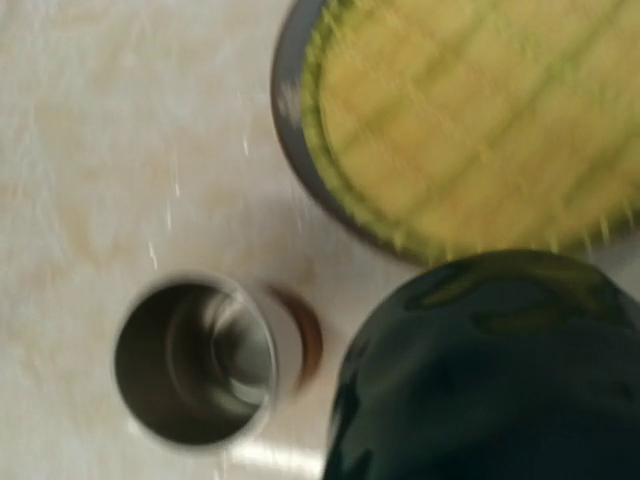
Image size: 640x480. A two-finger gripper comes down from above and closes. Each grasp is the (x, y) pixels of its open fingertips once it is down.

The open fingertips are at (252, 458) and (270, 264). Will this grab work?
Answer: Yes

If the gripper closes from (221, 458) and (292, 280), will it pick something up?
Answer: Yes

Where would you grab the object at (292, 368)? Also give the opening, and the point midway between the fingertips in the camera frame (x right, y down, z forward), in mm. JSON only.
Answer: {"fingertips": [[201, 260], [241, 454]], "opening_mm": 90, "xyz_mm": [-43, 52, 225]}

